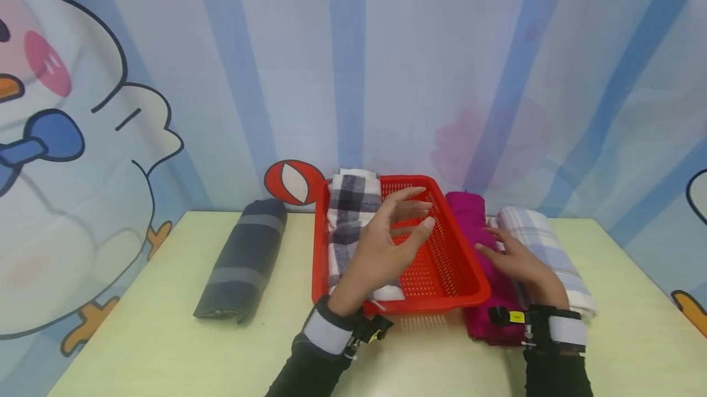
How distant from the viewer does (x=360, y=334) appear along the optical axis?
0.312m

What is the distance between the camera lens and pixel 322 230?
0.526 meters

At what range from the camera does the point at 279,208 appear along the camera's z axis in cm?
67.5

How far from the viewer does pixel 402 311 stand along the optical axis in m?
0.385

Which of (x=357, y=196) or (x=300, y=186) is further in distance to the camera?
(x=300, y=186)

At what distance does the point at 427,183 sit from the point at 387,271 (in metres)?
0.370

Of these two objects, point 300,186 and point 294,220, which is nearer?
point 300,186

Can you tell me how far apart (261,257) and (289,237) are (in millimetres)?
135

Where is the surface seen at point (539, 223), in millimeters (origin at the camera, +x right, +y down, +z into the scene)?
(384, 57, 594)

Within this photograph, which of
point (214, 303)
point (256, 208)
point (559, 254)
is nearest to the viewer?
point (214, 303)

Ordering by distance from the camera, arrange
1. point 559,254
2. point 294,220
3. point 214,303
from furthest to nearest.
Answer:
point 294,220 > point 559,254 > point 214,303

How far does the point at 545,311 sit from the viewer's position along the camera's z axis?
1.212ft

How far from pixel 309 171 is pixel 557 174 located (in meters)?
0.543

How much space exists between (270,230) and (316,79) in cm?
34.7

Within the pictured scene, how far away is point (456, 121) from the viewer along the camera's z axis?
55.1 centimetres

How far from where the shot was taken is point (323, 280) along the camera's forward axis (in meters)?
0.434

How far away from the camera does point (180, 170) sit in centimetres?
63.9

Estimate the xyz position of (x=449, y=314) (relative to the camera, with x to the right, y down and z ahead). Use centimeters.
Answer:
(16.6, 22.3, 49.8)

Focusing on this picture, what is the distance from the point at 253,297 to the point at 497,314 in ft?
1.282

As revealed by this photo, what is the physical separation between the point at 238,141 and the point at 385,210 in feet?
1.319

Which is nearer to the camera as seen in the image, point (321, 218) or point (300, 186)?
point (321, 218)

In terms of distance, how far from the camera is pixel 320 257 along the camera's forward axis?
474 mm

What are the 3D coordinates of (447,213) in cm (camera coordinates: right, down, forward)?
(18.2, 3.1, 56.0)
